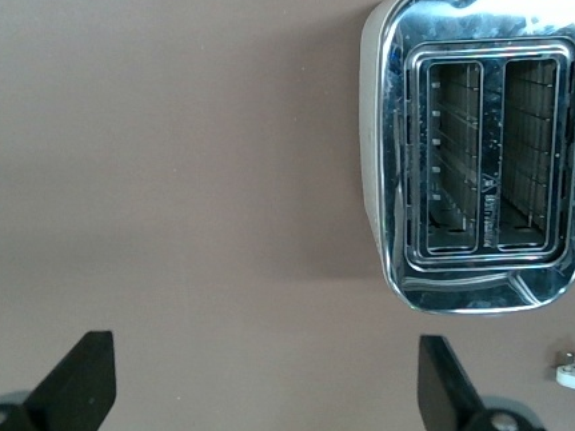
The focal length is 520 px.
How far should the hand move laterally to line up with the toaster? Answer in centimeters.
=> 14 centimetres right
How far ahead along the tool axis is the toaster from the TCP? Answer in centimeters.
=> Around 20 centimetres
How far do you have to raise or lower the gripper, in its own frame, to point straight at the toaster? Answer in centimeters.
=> 5 centimetres up
